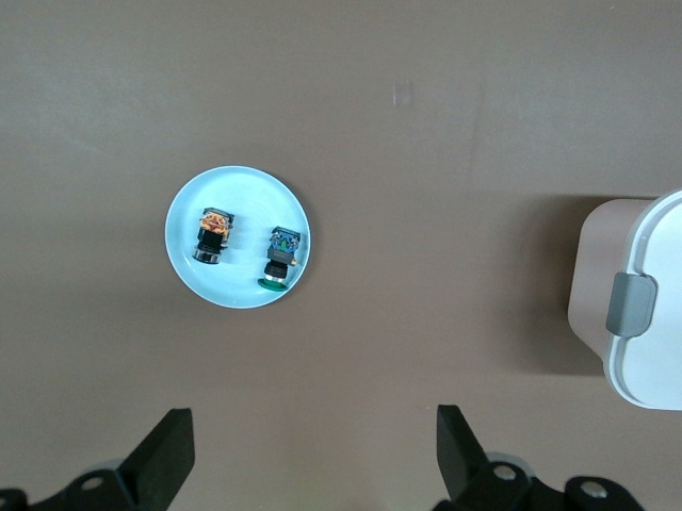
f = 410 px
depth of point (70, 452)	0.617 metres
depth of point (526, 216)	0.543 metres
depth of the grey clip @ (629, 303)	0.408 metres
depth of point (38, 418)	0.604 metres
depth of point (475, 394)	0.599 metres
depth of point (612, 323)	0.422 metres
